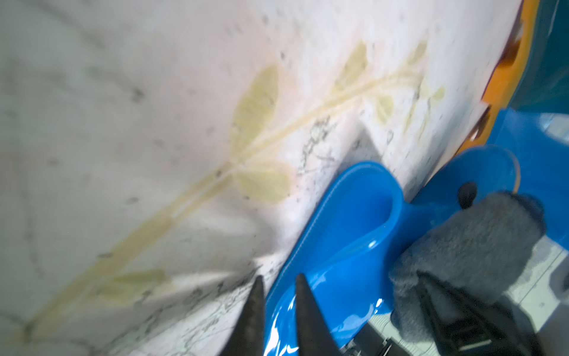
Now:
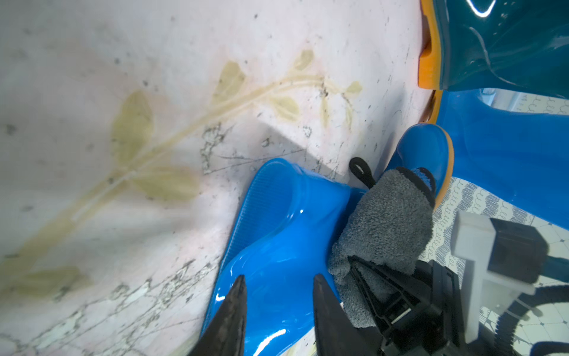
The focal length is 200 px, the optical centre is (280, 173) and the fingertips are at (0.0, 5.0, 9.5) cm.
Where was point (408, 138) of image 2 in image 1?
[470, 158]
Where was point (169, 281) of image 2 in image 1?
[236, 286]
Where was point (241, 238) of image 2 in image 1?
[307, 246]
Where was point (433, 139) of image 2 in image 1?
[500, 164]
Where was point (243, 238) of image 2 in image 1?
[308, 246]
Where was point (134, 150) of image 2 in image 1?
[248, 139]
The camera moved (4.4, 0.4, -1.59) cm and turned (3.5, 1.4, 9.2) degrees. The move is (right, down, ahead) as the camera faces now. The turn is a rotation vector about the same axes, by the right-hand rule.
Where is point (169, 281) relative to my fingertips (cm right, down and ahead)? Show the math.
In image 1: (236, 286)
Lens distortion: small
Without the rotation = (236, 286) rotated by (-3.5, -1.4, -9.2) degrees = (250, 310)
Parallax in x = 250 - 169 = 81 px
Pixels from centre = 250 - 280 = -30 px
Depth = (focal length * move right - pixels from centre * move ahead) / parallax = (200 * 4.4 - (-30) * (-1.59)) / 81 = (880 - 47.7) / 81 = 832.3 / 81 = 10.3 cm
Right of the camera ~ -5.7 cm
Down from the camera ~ 5.2 cm
From the fingertips = (right, down, depth) - fingertips = (-5.7, 5.2, 10.3) - (0.0, 5.0, 9.5) = (-5.7, 0.2, 0.8) cm
Between the fingers? no
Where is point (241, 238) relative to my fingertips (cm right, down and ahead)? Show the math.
In image 1: (307, 246)
Lens distortion: small
Without the rotation = (307, 246) rotated by (-3.5, -1.4, -9.2) degrees = (315, 255)
Parallax in x = 315 - 241 = 74 px
Pixels from centre = 315 - 280 = 35 px
Depth = (focal length * move right - pixels from centre * move ahead) / parallax = (200 * 4.4 - 35 * (-1.59)) / 74 = (880 - (-55.65)) / 74 = 935.65 / 74 = 12.6 cm
Right of the camera ~ -2.4 cm
Down from the camera ~ 3.8 cm
From the fingertips = (right, down, depth) - fingertips = (-2.4, 3.8, 12.6) - (0.0, 5.0, 9.5) = (-2.4, -1.2, 3.1) cm
Between the fingers? no
